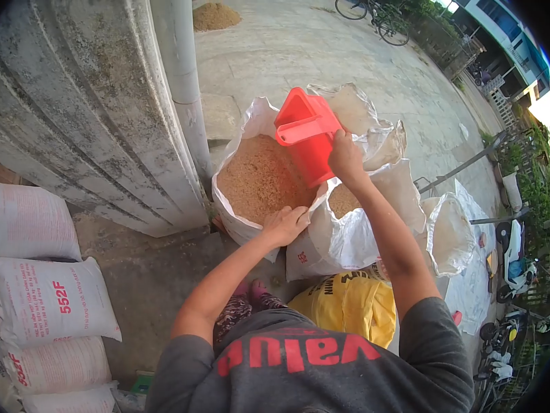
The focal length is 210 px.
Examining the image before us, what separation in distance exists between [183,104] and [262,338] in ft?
1.441

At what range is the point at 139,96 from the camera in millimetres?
219

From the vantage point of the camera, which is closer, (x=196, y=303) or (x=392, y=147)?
(x=196, y=303)

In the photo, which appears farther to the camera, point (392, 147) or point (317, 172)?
point (392, 147)

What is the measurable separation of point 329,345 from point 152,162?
472 millimetres

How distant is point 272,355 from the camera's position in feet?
0.705

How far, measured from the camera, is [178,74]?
27.8cm

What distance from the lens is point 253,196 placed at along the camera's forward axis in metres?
0.675

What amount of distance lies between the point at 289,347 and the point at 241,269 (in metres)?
0.178

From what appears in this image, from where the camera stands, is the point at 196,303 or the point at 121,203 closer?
the point at 196,303

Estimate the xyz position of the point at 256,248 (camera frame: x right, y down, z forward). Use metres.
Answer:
(-0.035, 0.080, 0.399)

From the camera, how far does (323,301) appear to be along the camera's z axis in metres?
0.992

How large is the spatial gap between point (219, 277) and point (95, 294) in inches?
42.17

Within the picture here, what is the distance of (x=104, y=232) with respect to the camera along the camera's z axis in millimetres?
1040

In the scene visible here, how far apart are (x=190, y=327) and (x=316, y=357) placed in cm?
18.8

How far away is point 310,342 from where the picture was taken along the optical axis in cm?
24.9

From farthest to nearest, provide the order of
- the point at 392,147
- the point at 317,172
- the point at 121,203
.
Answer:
the point at 392,147, the point at 317,172, the point at 121,203

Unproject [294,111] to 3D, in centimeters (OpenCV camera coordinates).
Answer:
(5.5, -25.1, 51.8)

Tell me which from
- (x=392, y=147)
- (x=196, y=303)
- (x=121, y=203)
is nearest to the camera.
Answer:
(x=196, y=303)

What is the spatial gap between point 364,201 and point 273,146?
0.457 metres

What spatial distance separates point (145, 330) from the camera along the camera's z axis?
100.2 cm

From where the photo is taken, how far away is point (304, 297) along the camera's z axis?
3.885 ft

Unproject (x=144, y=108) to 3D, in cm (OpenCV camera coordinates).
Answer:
(-19.2, -14.8, 24.5)
